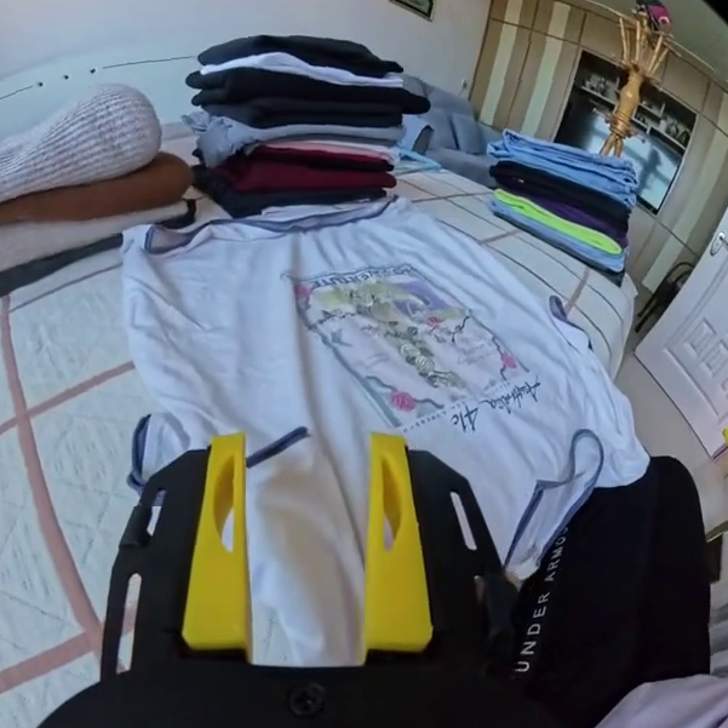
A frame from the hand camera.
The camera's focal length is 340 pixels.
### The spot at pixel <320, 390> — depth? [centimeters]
Approximately 33.4 centimeters.

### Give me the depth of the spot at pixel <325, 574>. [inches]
Depth: 8.4 inches.

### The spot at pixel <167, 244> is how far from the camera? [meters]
Around 0.473 meters.

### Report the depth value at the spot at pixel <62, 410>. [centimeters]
Maybe 25.1 centimeters.

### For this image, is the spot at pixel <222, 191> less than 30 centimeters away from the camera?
Nope.

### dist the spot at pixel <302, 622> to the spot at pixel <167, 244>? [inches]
About 21.4 inches.

